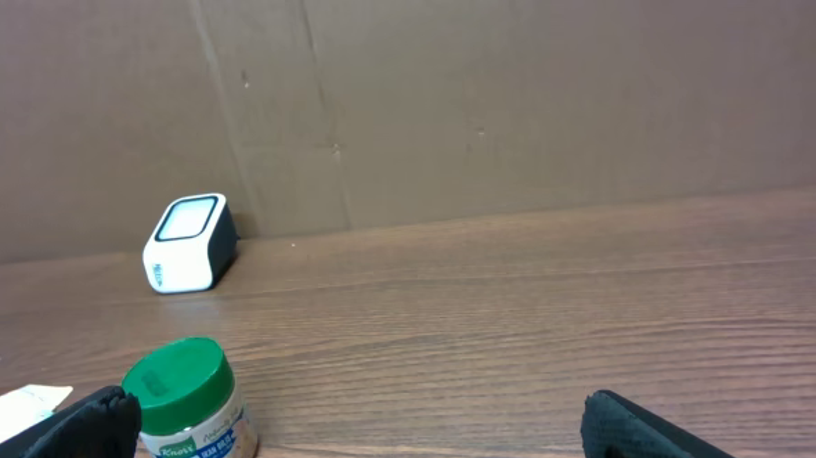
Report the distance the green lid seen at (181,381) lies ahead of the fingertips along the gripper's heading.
14.5 centimeters.

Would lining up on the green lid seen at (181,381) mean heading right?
Nope.

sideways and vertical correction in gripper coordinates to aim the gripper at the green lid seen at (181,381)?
11.7 centimeters left and 11.9 centimeters down.

